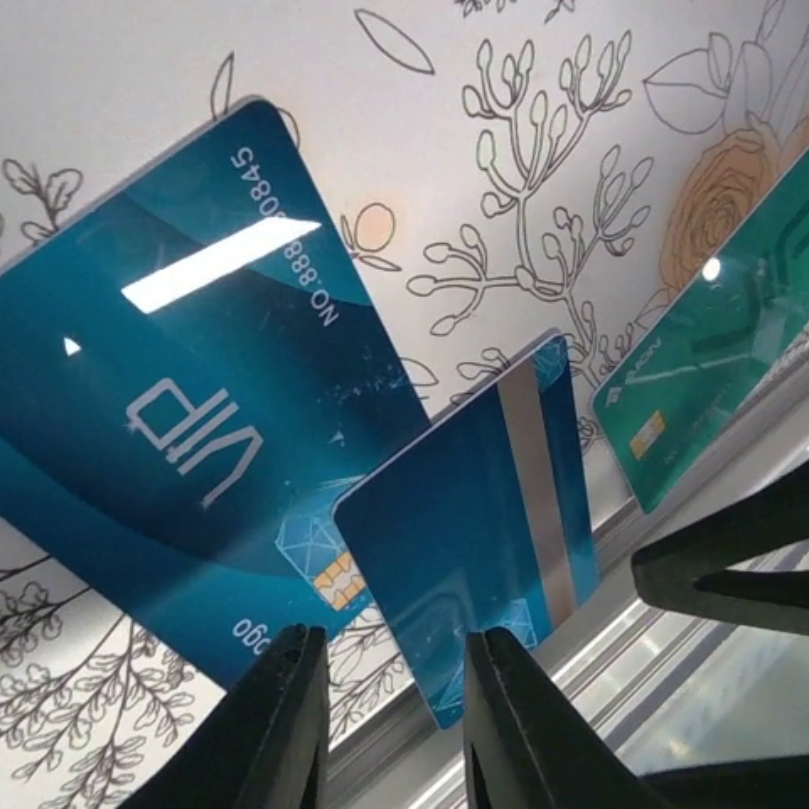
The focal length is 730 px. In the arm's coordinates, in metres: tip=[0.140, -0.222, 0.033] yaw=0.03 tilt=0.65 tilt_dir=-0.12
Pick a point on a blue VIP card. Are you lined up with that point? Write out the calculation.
Blue VIP card: at (157, 395)
Going straight down, the gripper lands at: (288, 547)
Offset right in the image ~ -0.015 m
Offset up in the image ~ 0.033 m
Image right, in the arm's axes = (cos(yaw), sin(yaw)) = (cos(0.03), sin(0.03)) = (1.000, 0.030)
Image up, in the arm's axes = (-sin(yaw), cos(yaw)) = (-0.030, 1.000)
Move = offset right * image right + offset up * image up = -0.015 * (1.000, 0.030) + 0.033 * (-0.030, 1.000) = (-0.016, 0.033) m
Target = tip + move = (0.140, -0.222) + (-0.016, 0.033) = (0.124, -0.189) m
Distance to move = sqrt((-0.016)**2 + 0.033**2) = 0.037 m
Lined up (within 0.02 m)? 0.037 >= 0.02, so no
